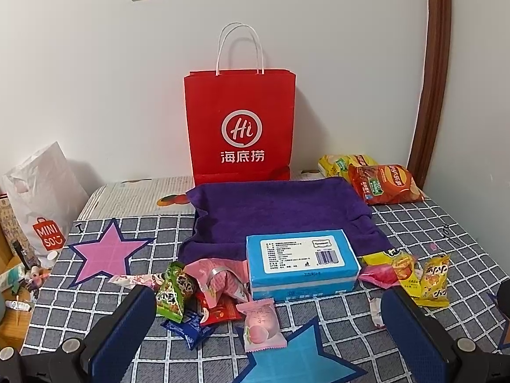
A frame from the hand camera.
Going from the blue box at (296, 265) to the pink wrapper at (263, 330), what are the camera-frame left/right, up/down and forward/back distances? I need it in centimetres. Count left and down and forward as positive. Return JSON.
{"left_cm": 4.5, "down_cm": 7.7, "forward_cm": -4.3}
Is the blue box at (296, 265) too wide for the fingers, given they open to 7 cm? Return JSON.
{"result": true}
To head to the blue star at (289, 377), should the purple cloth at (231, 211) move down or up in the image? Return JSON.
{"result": "down"}
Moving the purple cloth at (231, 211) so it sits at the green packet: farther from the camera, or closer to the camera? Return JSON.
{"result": "closer"}
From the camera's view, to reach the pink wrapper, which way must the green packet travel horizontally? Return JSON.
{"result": "right"}
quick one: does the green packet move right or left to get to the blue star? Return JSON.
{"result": "right"}
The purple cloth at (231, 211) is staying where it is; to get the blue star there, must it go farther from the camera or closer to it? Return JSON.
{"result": "farther"}
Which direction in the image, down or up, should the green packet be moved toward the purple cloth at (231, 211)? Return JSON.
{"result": "up"}
